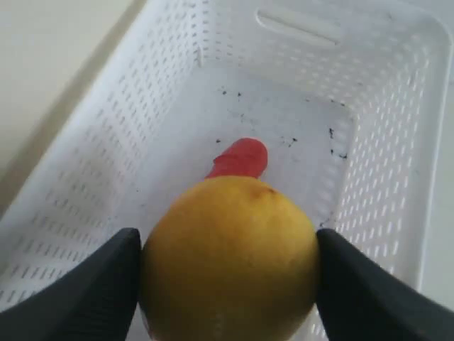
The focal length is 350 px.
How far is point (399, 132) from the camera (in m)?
0.177
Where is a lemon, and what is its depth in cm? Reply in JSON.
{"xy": [228, 262], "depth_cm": 9.3}
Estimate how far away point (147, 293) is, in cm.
10.3
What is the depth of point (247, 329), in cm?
9.3
